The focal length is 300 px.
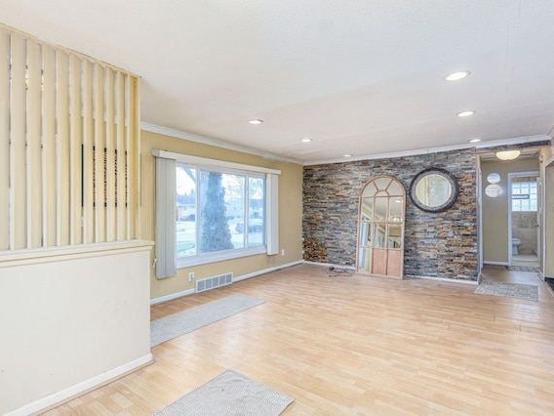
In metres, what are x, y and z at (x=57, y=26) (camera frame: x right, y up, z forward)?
(-1.32, 1.09, 1.82)

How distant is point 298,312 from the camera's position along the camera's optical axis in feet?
12.1

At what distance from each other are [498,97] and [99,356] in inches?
162

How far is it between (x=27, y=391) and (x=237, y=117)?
9.83ft

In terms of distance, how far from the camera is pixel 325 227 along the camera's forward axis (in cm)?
670

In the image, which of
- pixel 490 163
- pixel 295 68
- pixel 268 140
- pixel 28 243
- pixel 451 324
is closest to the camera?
pixel 28 243

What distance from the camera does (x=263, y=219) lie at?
598 cm

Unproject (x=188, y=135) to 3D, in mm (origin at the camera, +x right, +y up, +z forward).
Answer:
(-1293, 1065, 4415)

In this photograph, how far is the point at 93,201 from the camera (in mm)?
2244

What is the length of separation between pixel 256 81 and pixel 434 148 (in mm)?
4051

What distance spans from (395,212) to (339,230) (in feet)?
4.12

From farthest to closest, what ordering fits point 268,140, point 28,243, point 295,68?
point 268,140, point 295,68, point 28,243

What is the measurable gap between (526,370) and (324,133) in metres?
3.30

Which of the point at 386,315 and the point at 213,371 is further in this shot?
the point at 386,315

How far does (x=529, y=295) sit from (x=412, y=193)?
2281mm

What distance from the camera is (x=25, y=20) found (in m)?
1.76

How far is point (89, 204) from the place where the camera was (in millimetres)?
2219

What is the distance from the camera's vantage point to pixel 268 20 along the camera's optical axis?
5.55ft

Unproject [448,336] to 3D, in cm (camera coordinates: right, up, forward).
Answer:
(171, -128, 298)

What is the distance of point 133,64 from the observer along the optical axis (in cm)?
230

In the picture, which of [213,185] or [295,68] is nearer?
[295,68]

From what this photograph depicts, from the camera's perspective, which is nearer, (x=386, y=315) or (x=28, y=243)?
(x=28, y=243)

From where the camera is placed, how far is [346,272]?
5.95 meters
